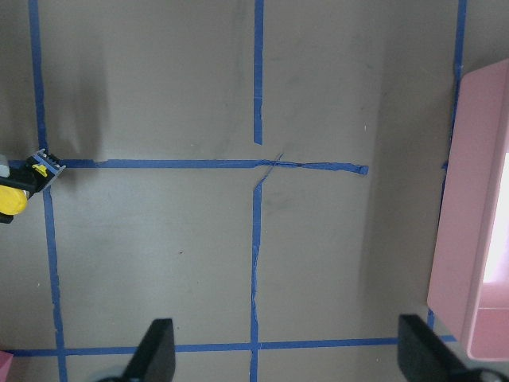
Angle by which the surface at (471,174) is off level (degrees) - 86 deg
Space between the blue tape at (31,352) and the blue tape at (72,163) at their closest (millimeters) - 229 millimeters
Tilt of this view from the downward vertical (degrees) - 11 deg
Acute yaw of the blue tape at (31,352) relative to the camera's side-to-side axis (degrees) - 0 deg
